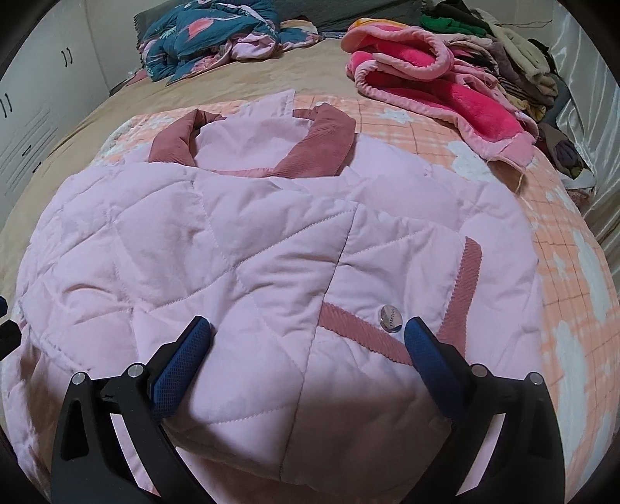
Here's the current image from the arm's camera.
Please report the distance between the lens and point (299, 102). Report lengths in cm. Digits only.
33.6
please estimate depth for point (252, 209)
Report lengths in cm. Digits only.
11.1
Find the depth of point (269, 159). Report lengths in cm. Digits only.
22.3
What distance is point (118, 174) from the camera at? Report lengths in cm. Digits only.
14.8
Let me know the depth of point (250, 260). Report lengths in cm. Digits only.
10.0
the depth at point (164, 75)? Report lengths in cm. Digits only.
73.7
